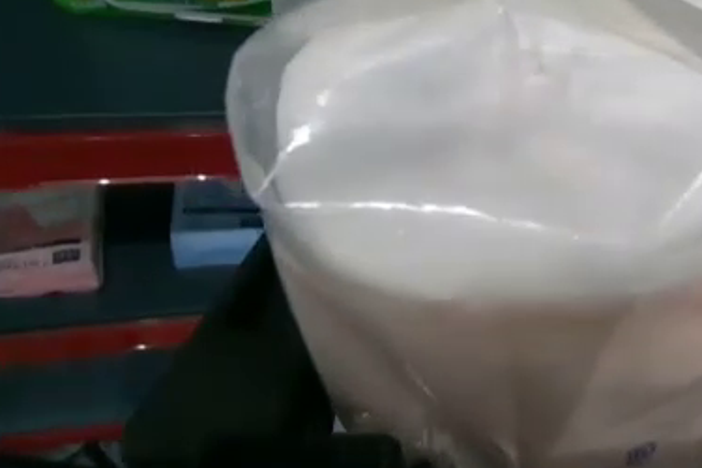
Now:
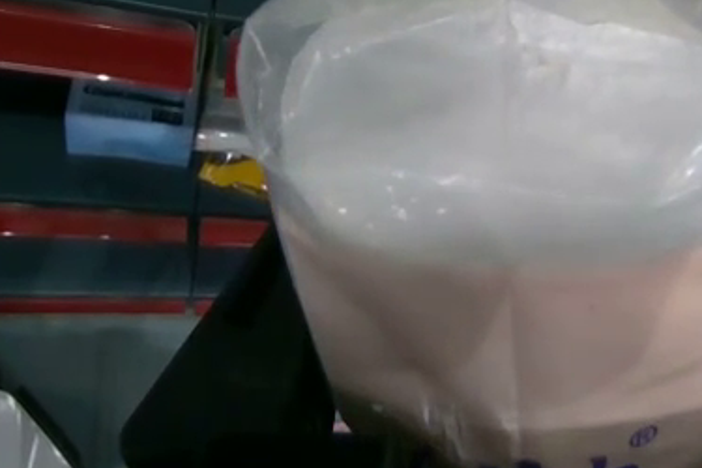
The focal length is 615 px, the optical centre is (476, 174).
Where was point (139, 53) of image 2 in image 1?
[212, 152]
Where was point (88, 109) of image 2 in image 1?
[188, 227]
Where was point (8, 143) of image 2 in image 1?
[129, 268]
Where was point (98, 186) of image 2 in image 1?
[205, 293]
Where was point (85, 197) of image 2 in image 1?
[195, 305]
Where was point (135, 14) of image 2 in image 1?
[205, 121]
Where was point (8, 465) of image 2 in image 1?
out of view
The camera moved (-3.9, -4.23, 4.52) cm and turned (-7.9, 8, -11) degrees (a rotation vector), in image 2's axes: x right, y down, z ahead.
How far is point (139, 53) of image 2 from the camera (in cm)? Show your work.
Match in image 1: (212, 152)
Lens distortion: small
Corrected for the turn = (212, 152) rotated by (7.9, -8, 11) degrees = (115, -2)
Disparity in y = -2 - 53 = -55 px
Pixels from centre = -2 - 174 = -176 px
Depth = (focal length · move down - pixels from centre · move ahead) / disparity = (615 · (-4.23) - (-176) · 4.52) / (-55) = (-2601.45 - (-795.52)) / (-55) = -1805.93 / (-55) = 32.8 cm
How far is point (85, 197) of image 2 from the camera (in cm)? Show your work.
Match in image 1: (195, 305)
Lens distortion: small
Corrected for the turn = (195, 305) rotated by (7.9, -8, 11) degrees = (75, 158)
Disparity in y = 158 - 197 = -39 px
Pixels from centre = 158 - 174 = -16 px
Depth = (focal length · move down - pixels from centre · move ahead) / disparity = (615 · (-4.23) - (-16) · 4.52) / (-39) = (-2601.45 - (-72.32)) / (-39) = -2529.13 / (-39) = 64.8 cm
